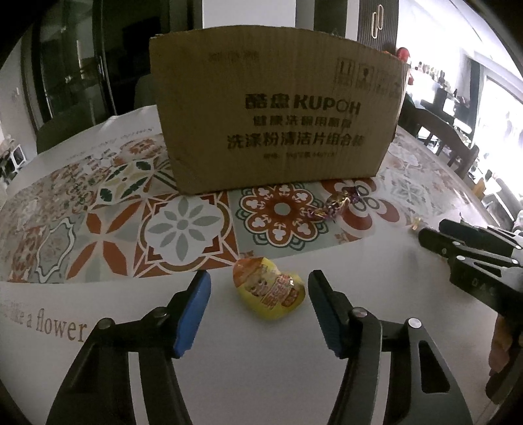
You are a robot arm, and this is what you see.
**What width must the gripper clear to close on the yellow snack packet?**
30 millimeters.

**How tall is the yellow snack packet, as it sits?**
20 millimeters.

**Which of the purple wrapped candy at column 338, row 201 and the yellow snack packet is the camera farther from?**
The purple wrapped candy.

